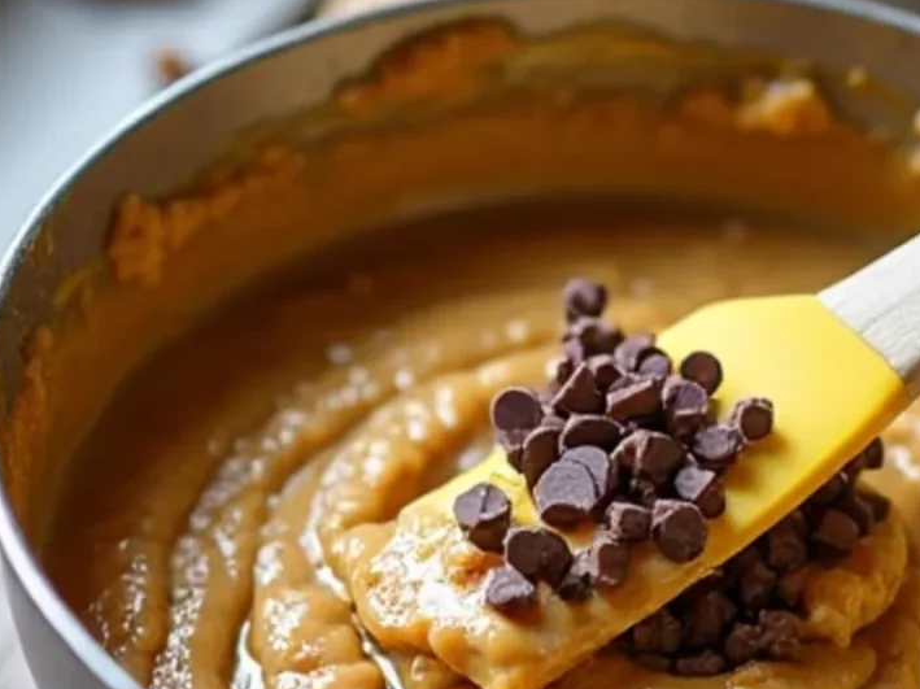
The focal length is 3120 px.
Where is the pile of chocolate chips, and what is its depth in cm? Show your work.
Position in the image: (609, 459)
Opposite edges: (488, 602), (693, 353)
Apparent size = √((693 - 488)² + (602 - 353)²) = 323 px
Actual size ≈ 5.0 cm
Depth = focal length · actual size / apparent size = 3120 · 5.0 / 323 = 48.3 cm
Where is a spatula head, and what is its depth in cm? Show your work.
Position in the image: (755, 496)
Opposite edges: (432, 650), (871, 348)
Apparent size = √((871 - 432)² + (650 - 348)²) = 533 px
Actual size ≈ 8.4 cm
Depth = focal length · actual size / apparent size = 3120 · 8.4 / 533 = 49.2 cm
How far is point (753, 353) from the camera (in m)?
0.504
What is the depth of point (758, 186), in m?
0.592
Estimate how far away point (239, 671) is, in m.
0.498
